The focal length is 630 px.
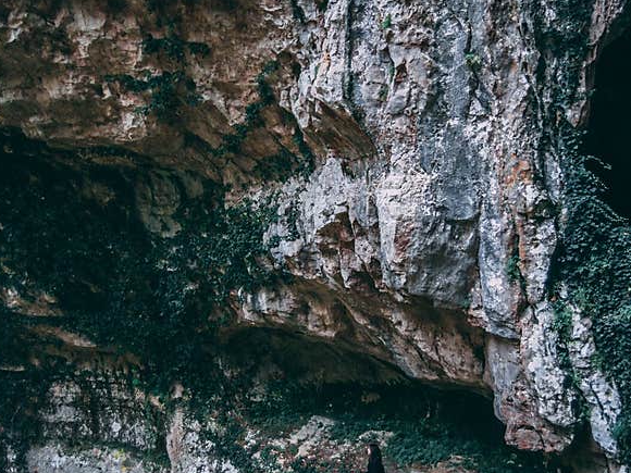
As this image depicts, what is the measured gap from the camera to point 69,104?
11995mm

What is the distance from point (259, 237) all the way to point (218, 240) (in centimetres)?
120

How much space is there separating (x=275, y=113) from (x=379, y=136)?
2.35 meters

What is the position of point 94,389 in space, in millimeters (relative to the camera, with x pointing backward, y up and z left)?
(-15081, -3697, 5327)

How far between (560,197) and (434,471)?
5395 mm

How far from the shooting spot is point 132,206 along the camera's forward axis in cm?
1432

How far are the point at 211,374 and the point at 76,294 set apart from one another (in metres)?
3.59

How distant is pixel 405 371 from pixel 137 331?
6105 millimetres

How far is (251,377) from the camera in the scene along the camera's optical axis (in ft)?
45.5

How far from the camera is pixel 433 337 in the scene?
34.4 feet

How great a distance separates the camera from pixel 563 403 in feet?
28.4

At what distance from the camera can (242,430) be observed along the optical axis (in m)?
13.2

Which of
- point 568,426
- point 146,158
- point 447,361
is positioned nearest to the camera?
point 568,426

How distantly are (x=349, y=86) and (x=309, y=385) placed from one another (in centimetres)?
677

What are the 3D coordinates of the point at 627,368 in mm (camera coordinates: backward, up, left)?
(-8524, -1810, -4286)

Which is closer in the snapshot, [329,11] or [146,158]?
[329,11]

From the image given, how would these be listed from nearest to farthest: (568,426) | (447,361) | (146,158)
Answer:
(568,426) < (447,361) < (146,158)

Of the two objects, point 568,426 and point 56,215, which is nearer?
point 568,426

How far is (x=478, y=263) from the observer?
9568 mm

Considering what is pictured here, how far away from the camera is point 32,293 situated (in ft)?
46.8

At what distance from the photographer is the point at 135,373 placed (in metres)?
14.7

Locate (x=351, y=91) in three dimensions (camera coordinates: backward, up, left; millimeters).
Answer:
(-9701, 2161, -551)

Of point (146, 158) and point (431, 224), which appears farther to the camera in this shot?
point (146, 158)
